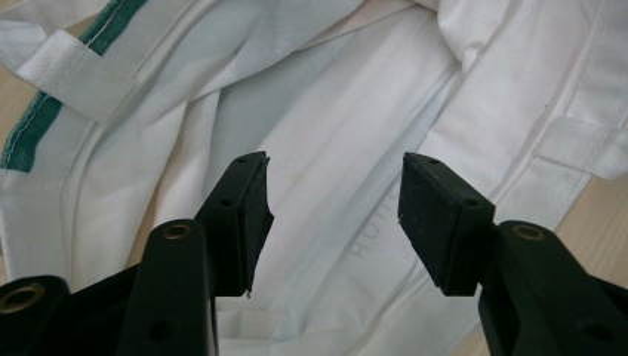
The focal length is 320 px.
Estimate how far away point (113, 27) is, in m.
0.13
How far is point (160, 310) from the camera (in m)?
0.05
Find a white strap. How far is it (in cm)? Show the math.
Position in the image: (64, 70)
Endpoints: (61, 100), (92, 50)
Size in pixels = √((92 - 61)² + (100 - 50)²) = 59 px
True size ≈ 2.3 cm
Depth = focal length · true size / size in pixels = 320 · 2.3 / 59 = 12.5 cm
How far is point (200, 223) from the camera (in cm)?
7.6
